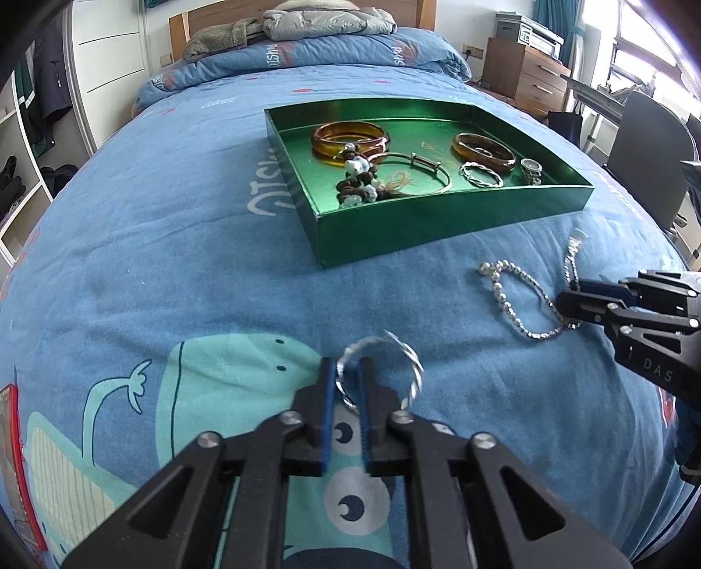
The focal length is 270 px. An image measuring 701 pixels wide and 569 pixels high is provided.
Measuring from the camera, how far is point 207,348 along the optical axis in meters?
0.114

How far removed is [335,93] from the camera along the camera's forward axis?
0.392m

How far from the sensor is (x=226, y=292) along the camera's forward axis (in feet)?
0.434

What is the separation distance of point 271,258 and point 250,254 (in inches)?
0.55

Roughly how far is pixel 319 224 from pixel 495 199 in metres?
0.112

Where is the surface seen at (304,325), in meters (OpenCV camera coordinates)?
(-0.020, 0.014, 0.124)

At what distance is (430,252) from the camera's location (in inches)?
5.92

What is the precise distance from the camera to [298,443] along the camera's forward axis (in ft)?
0.234

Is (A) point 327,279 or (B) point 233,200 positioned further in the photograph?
(B) point 233,200

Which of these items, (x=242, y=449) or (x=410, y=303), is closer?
(x=242, y=449)

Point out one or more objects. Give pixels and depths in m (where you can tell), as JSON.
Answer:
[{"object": "twisted silver hoop", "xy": [417, 377]}, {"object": "tray", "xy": [438, 223], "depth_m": 0.144}]

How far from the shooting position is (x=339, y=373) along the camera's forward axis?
0.370ft

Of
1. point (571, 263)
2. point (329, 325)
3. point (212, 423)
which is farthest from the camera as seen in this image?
point (571, 263)

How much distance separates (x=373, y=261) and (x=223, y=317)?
0.277ft

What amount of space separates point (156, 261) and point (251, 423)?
12.3cm

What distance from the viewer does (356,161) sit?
171 millimetres

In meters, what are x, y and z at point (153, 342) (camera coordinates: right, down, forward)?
(-0.102, 0.025, 0.114)

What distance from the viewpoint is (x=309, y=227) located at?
0.449 ft
